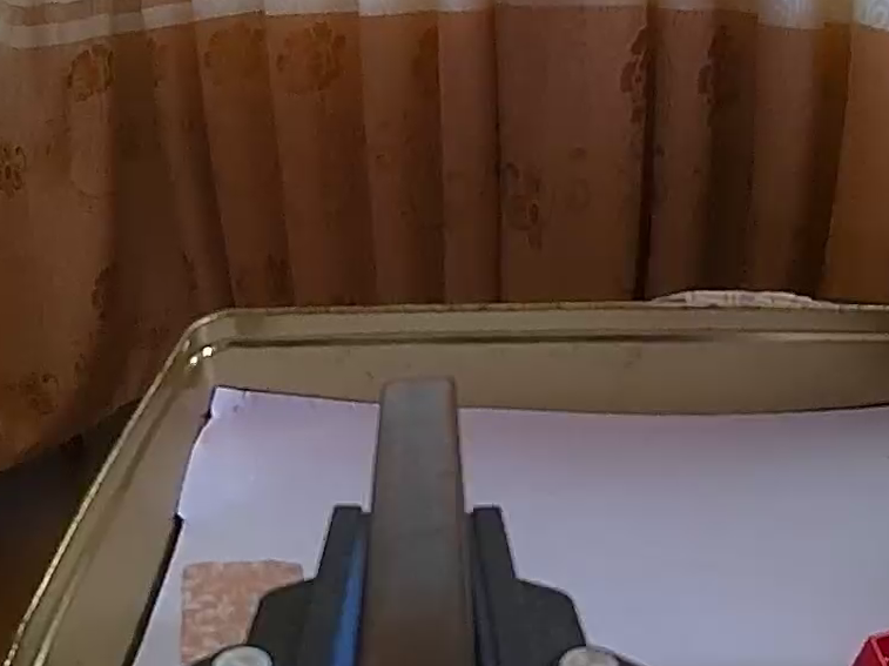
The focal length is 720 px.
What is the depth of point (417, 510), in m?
0.11
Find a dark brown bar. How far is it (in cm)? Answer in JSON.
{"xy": [419, 485], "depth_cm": 11.6}
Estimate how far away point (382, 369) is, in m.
0.24
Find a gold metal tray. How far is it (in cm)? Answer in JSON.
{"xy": [554, 330], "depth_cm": 22.8}
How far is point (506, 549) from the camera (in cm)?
10.3
